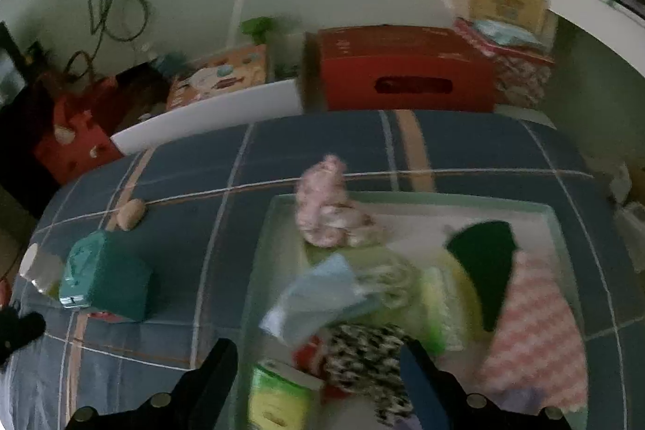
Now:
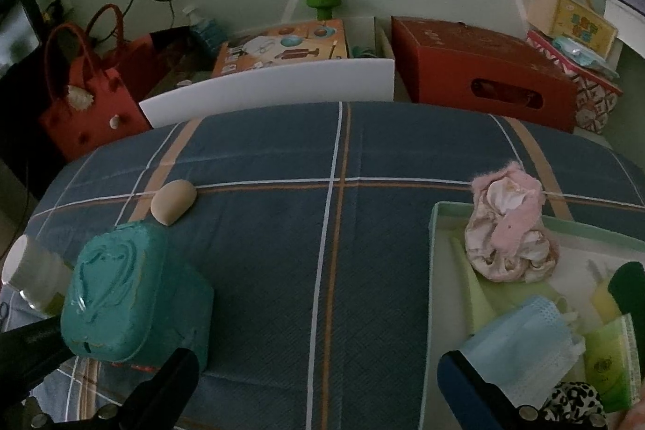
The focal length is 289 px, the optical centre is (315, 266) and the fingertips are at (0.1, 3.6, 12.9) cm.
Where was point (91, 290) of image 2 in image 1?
[76, 269]
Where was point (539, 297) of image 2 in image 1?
[333, 253]
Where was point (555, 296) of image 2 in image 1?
[381, 255]
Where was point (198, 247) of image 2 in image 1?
[143, 243]
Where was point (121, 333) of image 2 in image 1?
[88, 288]
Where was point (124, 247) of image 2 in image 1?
[91, 244]
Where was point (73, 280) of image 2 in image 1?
[66, 267]
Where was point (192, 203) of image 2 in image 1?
[143, 215]
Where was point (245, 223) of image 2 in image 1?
[172, 225]
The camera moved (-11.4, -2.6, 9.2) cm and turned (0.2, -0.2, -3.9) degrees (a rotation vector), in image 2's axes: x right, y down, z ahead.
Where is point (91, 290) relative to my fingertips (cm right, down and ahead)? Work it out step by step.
Match in image 1: (76, 269)
Lens distortion: too large to triangulate
Estimated depth ≈ 12.6 cm
Right of the camera ≈ -12.6 cm
Down from the camera ≈ 1.3 cm
From the fingertips = (right, down, depth) - fingertips = (-12.6, 1.3, 12.6) - (0.1, 3.6, 12.9) = (-12.7, -2.3, -0.3) cm
Between the fingers? no
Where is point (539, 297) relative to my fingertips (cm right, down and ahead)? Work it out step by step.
Match in image 1: (333, 253)
Lens distortion: too large to triangulate
Estimated depth ≈ 13.1 cm
Right of the camera ≈ 13.2 cm
Down from the camera ≈ 1.8 cm
From the fingertips = (right, down, depth) - fingertips = (13.2, 1.8, 13.1) - (0.1, 3.6, 12.9) = (13.1, -1.8, 0.2) cm
Between the fingers? no
